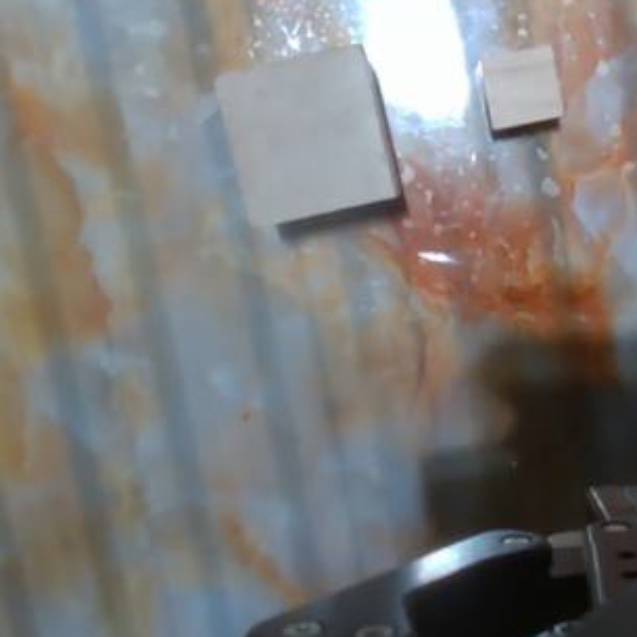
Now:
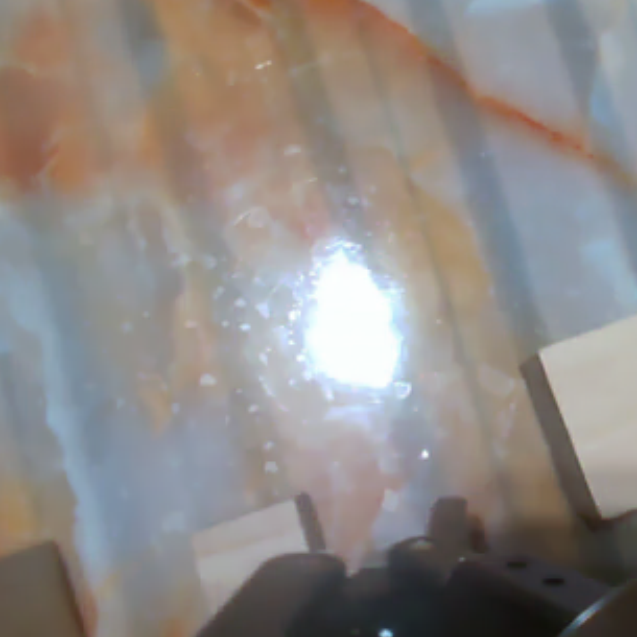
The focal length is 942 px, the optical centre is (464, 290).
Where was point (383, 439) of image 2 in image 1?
[603, 23]
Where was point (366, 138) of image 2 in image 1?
out of view
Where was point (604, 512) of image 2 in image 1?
out of view
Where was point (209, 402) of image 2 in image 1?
out of view
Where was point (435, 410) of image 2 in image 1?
out of view
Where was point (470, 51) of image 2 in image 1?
out of view
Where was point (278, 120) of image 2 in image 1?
out of view
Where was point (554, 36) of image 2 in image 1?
out of view
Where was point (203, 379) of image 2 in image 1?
out of view
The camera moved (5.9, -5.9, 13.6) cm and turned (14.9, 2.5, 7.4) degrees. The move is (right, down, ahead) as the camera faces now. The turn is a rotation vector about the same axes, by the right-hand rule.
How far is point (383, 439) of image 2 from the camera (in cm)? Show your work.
Match in image 1: (603, 23)
Lens distortion: small
Without the rotation = (603, 23) rotated by (-14.9, -2.5, -7.4) degrees = (538, 263)
Parallax in y = 263 - 439 = -176 px
Pixels from centre = 263 - 290 = -27 px
Depth = (focal length * move down - pixels from centre * move ahead) / parallax = (942 * (-5.9) - (-27) * 13.6) / (-176) = (-5557.8 - (-367.2)) / (-176) = -5190.6 / (-176) = 29.5 cm
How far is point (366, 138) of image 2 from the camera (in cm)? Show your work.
Match in image 1: out of view, so can't triangulate
Depth ~ 30.8 cm
